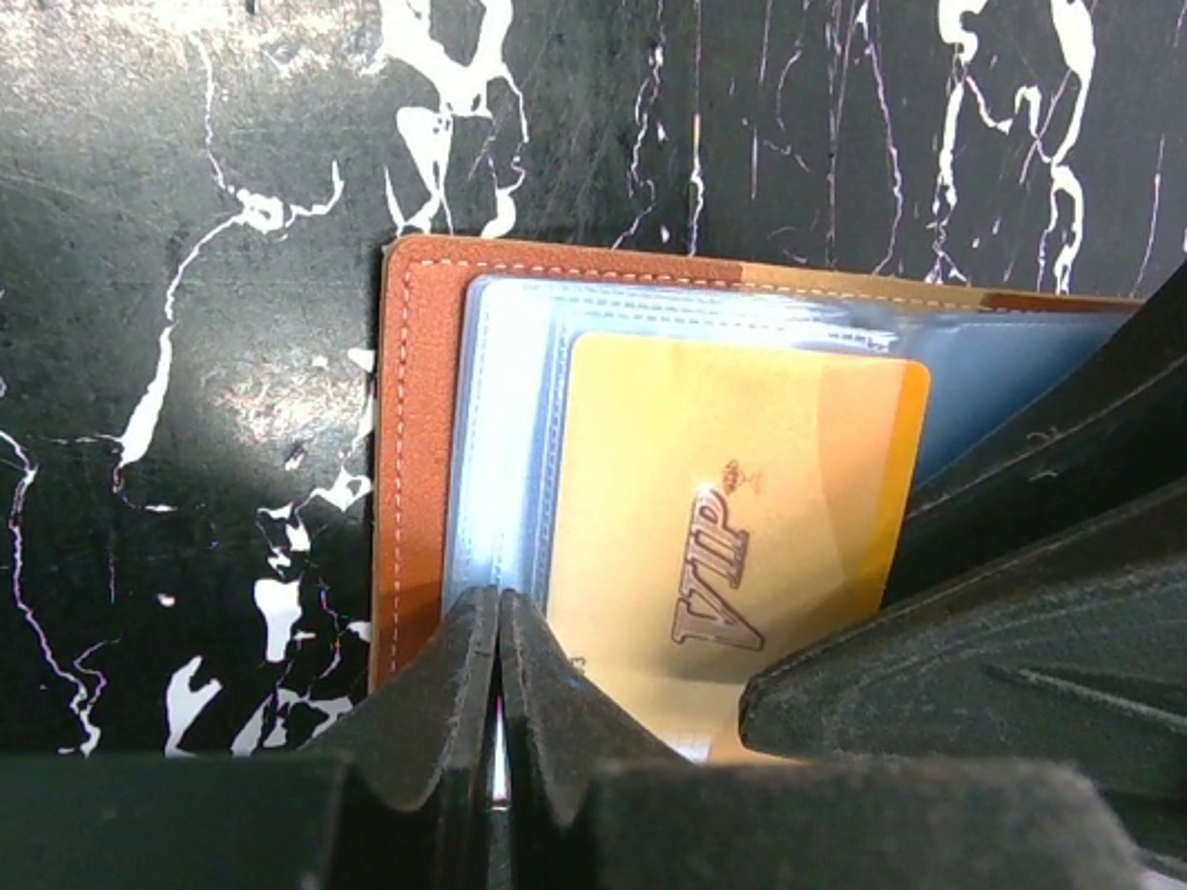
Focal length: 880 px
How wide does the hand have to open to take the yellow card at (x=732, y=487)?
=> ~5.4 centimetres.
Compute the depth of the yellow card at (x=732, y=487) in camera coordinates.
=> ~13.7 centimetres.
